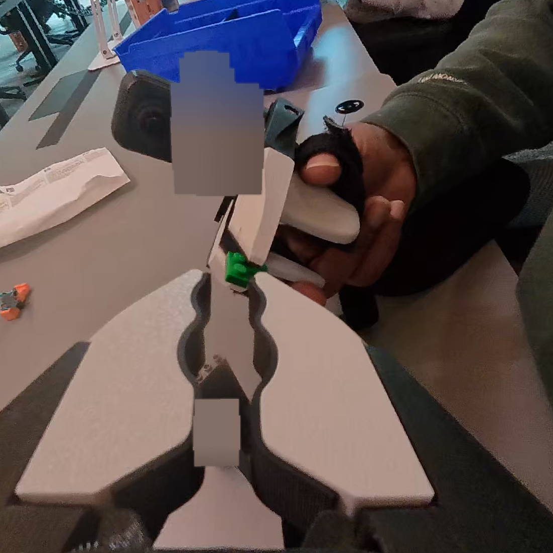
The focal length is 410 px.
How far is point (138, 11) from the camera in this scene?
91.0cm

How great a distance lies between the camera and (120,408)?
72mm

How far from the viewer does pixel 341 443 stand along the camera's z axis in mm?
71

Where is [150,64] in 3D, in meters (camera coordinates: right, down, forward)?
(-0.208, -0.333, 0.654)

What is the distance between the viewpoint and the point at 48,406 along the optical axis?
0.232 feet

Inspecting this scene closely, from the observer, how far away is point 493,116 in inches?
12.45

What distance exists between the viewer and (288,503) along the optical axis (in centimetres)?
6.9

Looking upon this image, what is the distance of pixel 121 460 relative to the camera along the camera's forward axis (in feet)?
0.206

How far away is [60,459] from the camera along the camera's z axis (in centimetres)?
6.1

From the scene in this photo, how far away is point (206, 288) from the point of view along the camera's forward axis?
11.8 centimetres

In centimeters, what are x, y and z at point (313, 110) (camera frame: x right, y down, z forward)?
(4.2, -21.8, 57.0)

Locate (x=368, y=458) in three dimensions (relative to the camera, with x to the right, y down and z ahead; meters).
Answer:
(0.015, 0.031, 0.069)
